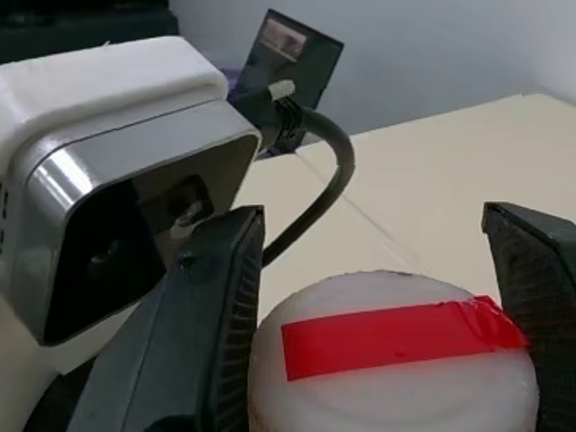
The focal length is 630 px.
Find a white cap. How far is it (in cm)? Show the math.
Position in the image: (389, 402)
Edges: (249, 408), (537, 408)
Apparent span = 537 - 249 = 288 px
Actual span: about 3.6 cm
Depth = focal length * actual span / apparent span = 630 * 3.6 / 288 = 7.9 cm
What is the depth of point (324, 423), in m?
0.074
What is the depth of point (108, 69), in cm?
11.3
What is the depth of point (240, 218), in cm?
9.4
